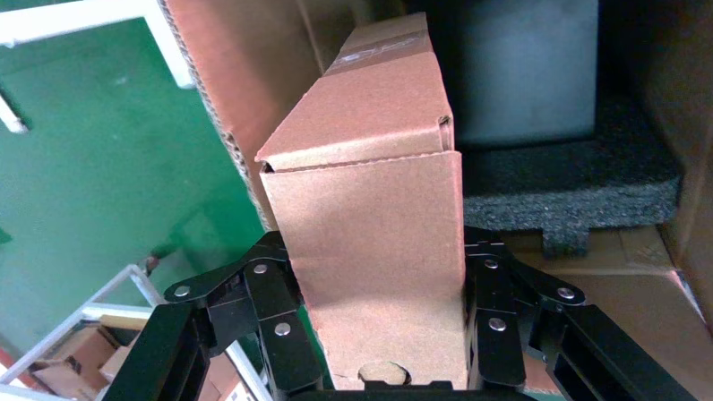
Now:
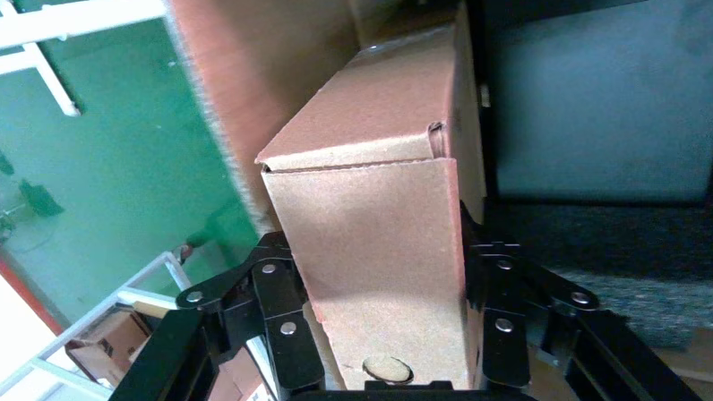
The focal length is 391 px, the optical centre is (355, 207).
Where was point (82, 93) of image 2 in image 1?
[29, 108]
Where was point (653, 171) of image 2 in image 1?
[554, 112]
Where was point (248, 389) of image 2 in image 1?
[226, 389]
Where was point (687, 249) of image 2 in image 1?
[581, 168]
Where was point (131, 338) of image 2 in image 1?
[100, 353]
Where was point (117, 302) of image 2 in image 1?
[82, 319]
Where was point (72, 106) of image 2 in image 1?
[17, 122]
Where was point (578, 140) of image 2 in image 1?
[494, 92]
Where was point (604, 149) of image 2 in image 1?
[515, 97]
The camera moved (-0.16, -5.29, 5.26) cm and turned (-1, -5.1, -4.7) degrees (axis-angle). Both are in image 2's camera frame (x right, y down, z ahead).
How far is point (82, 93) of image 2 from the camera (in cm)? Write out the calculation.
In image 1: (29, 108)
Lens distortion: small
Corrected for the turn = (29, 108) rotated by (1, 5.1, 4.7) degrees = (91, 84)
Shift in x = 91 − 82 = 9 px, too small to triangulate
Estimated depth ≈ 163.8 cm
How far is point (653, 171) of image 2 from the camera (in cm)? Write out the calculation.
In image 1: (554, 112)
Lens distortion: small
Corrected for the turn = (554, 112) rotated by (1, 5.1, 4.7) degrees = (609, 119)
Shift in y = 119 − 171 = -52 px
Pixels from centre = 119 − 207 = -88 px
Depth = (focal length × move down − pixels from centre × move ahead) / shift = (391 × (-5.29) − (-88) × 5.26) / (-52) = (-2068.39 − (-462.88)) / (-52) = -1605.51 / (-52) = 30.9 cm
